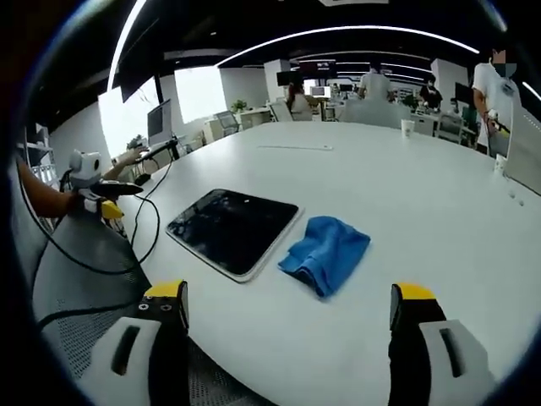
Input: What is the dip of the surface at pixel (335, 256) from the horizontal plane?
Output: ~40 deg
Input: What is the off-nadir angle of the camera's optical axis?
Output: ~58 deg
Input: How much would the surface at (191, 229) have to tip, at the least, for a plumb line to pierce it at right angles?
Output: ~1 deg
